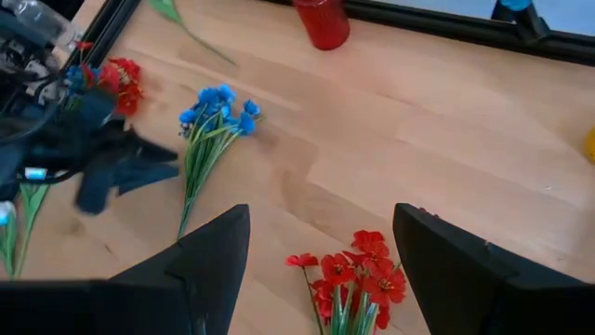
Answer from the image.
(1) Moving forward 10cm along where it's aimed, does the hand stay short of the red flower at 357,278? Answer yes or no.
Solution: Yes
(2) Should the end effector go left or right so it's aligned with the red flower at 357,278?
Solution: right
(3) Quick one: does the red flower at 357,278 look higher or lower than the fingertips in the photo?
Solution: Lower
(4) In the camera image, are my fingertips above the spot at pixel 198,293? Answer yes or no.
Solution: Yes
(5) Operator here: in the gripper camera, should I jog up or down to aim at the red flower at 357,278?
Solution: down
